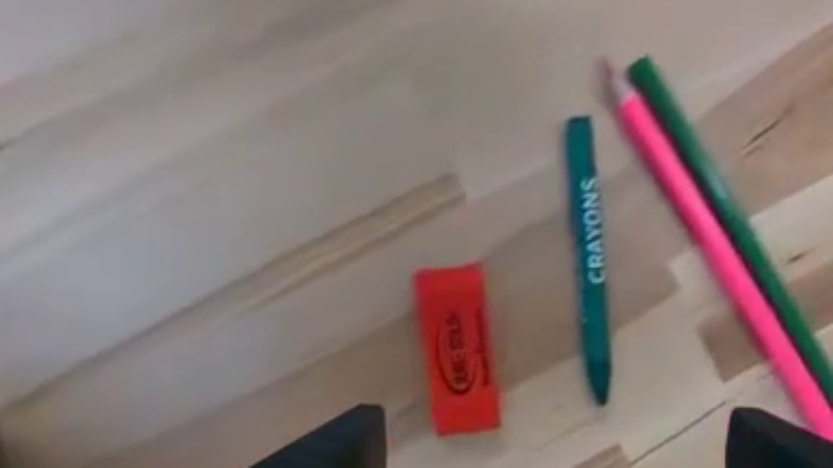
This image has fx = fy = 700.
If this photo were cut into a left photo and a right photo, which one, right or left, would the teal crayon mostly be missing from?
(a) left
(b) right
Answer: (a)
Suppose the green pencil at (773, 281) was accidentally set down in the red eraser's spot. To return it, should it go right or left in this view?
(a) right
(b) left
Answer: (a)
Suppose the green pencil at (773, 281) and the teal crayon switched positions. On which side of the teal crayon would the green pencil at (773, 281) then be, right or left?
(a) right
(b) left
Answer: (b)
After mirroring the image top-to-bottom, on which side of the gripper, right or left, would the pink pencil at (717, 270) sit?
(a) right
(b) left
Answer: (a)
Suppose a coordinate system puts the red eraser at a lower x than the pink pencil at (717, 270). Toward which image side, left or right, does x increase?
(a) left
(b) right
Answer: (b)
Starting a slow upward pan at the bottom of the picture, which would a viewer see before the other: the red eraser or the pink pencil at (717, 270)?
(a) the red eraser
(b) the pink pencil
Answer: (a)
